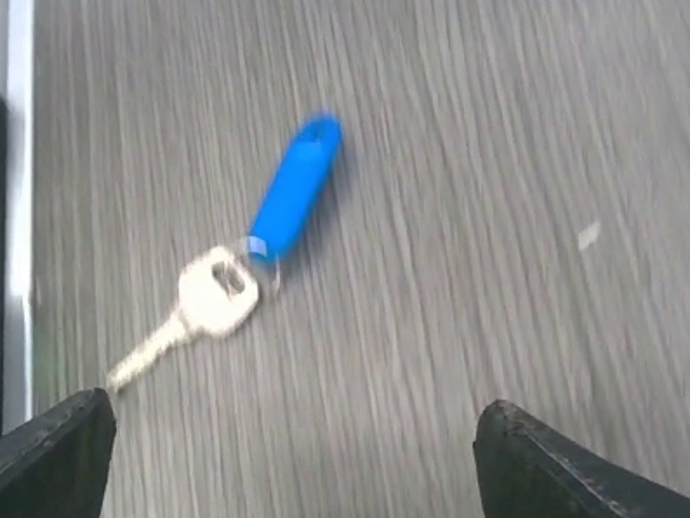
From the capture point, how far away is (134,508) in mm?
204

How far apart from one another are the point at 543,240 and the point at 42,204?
16.1cm

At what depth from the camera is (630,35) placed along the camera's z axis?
228 millimetres

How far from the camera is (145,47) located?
0.264 metres

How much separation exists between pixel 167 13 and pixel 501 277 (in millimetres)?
151

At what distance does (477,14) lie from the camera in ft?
0.792

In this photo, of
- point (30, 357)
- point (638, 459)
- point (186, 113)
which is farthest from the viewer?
point (186, 113)

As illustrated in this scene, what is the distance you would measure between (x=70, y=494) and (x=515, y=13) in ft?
0.625

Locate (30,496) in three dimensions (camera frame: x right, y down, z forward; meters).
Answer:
(-0.045, 0.034, 0.103)

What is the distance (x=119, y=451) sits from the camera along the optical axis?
211 millimetres

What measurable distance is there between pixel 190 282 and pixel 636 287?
125mm

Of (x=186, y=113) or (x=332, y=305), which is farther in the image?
(x=186, y=113)

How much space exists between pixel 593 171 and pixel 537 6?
0.058 m

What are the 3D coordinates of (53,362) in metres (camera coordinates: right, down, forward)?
(-0.090, 0.032, 0.226)

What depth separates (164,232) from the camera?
23.5 cm

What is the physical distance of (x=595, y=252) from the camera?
20.6 centimetres

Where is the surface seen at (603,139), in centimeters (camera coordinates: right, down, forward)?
(7.2, -3.3, 21.7)

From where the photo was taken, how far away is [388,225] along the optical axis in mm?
221

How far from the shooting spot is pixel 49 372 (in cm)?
22.5

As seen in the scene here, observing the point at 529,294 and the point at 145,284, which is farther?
the point at 145,284

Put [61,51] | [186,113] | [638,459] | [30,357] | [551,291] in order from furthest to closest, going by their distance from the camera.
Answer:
[61,51] → [186,113] → [30,357] → [551,291] → [638,459]

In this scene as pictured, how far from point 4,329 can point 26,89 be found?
90 mm

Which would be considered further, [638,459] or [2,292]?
[2,292]
